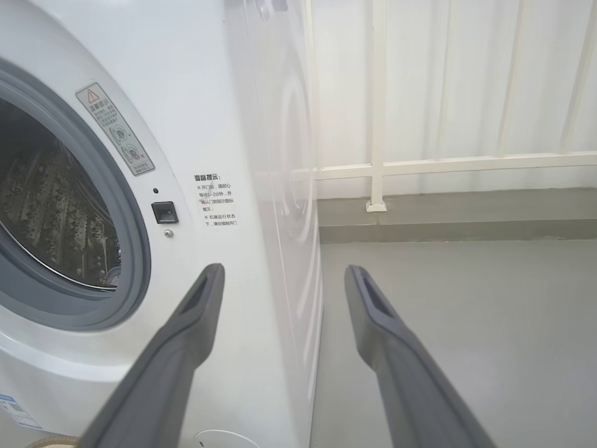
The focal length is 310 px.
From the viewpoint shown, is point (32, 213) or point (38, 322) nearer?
point (38, 322)

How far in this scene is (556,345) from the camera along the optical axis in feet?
2.06

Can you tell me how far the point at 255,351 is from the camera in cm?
31.6

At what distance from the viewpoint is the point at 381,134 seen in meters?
0.95

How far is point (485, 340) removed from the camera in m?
0.66

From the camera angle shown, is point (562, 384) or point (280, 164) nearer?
point (280, 164)

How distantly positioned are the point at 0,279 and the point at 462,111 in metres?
1.15

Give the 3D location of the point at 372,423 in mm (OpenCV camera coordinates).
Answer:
(126, 340, 522)

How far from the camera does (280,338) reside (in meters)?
0.31

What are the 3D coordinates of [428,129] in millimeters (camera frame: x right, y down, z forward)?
(409, -297, 990)

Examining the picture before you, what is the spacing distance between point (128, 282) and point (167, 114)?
199mm

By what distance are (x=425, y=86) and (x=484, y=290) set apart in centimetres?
60.5

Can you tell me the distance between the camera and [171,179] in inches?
10.02

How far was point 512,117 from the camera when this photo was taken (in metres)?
0.95

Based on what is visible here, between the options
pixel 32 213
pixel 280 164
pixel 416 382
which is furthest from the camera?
pixel 32 213

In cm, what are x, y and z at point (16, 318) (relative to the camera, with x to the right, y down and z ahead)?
(-38.9, 13.1, 38.1)

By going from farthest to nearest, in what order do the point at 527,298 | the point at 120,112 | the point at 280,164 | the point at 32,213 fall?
1. the point at 527,298
2. the point at 32,213
3. the point at 280,164
4. the point at 120,112

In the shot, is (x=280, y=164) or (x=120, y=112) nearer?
(x=120, y=112)

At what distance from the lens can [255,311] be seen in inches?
11.38

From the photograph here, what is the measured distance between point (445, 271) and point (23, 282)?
3.034 feet

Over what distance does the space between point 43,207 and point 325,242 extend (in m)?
0.78

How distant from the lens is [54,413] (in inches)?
18.04

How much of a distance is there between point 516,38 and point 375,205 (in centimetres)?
59.5
